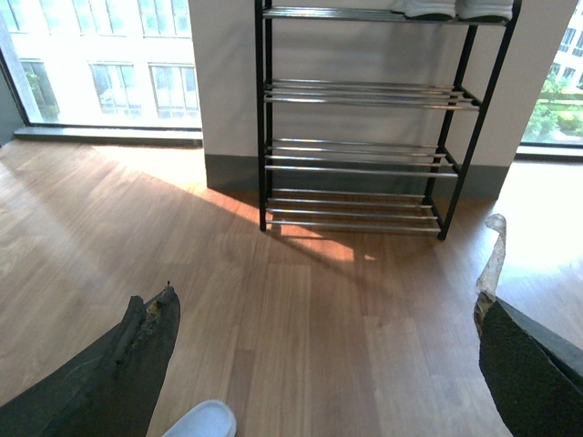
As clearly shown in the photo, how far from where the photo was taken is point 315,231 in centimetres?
99.0

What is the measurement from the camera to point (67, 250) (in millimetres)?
898

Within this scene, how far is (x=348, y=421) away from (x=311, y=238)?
479mm

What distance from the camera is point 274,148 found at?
1132 millimetres

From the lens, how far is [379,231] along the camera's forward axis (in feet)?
3.264

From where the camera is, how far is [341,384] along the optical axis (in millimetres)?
629

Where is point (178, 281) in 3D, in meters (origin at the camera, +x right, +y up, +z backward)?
(-0.252, -0.130, -0.814)

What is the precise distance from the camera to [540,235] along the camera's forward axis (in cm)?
98.7

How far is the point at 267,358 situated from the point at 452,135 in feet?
2.876

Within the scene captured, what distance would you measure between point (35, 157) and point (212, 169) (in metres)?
0.778

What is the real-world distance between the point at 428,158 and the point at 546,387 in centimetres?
117.3

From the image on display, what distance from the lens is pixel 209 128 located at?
113.3cm

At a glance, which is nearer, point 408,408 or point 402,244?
point 408,408

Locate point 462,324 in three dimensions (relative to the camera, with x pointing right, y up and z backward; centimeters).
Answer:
(34.7, -20.5, -73.3)

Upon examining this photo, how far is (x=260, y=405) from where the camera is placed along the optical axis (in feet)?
1.962

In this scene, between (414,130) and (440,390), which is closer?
(440,390)

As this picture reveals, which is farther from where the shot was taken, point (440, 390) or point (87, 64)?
point (87, 64)

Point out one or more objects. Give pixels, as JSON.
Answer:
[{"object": "white wall", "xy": [229, 82]}]
